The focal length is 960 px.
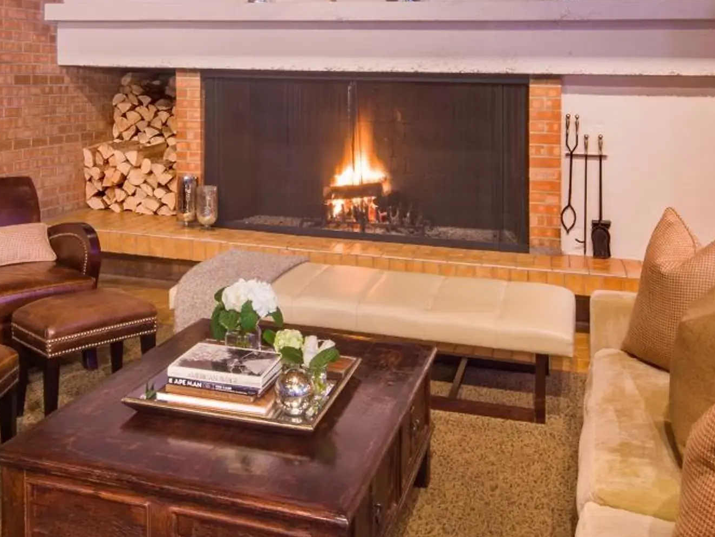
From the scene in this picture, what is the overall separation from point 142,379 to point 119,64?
3310 millimetres

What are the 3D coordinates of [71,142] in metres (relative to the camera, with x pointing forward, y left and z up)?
(5.85, 1.80, 0.79)

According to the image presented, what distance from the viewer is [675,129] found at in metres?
5.15

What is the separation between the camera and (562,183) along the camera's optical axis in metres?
5.26

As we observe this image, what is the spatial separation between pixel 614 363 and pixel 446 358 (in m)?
1.50

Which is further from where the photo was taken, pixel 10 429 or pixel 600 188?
pixel 600 188

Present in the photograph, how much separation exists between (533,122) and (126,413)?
129 inches

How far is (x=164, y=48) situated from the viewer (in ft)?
18.0

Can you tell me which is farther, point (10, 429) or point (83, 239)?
point (83, 239)

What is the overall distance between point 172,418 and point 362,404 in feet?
1.71

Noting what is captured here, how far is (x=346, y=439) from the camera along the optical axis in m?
2.42

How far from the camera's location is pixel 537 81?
16.9 ft

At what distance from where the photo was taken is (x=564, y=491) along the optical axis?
3.22 metres

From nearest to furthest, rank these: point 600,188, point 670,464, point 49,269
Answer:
point 670,464 < point 49,269 < point 600,188

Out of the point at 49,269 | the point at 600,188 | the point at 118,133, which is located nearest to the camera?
the point at 49,269

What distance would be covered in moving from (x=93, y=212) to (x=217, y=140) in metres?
0.95

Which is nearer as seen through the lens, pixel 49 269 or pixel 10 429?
pixel 10 429

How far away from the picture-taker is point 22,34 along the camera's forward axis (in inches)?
210

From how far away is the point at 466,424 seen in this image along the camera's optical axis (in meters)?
3.77

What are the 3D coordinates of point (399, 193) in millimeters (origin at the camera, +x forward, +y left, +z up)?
(5454, -222, 426)

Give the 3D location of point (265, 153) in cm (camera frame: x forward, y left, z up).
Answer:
(560, 54, 67)

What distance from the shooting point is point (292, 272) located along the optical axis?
170 inches

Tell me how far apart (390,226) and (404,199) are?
17 centimetres
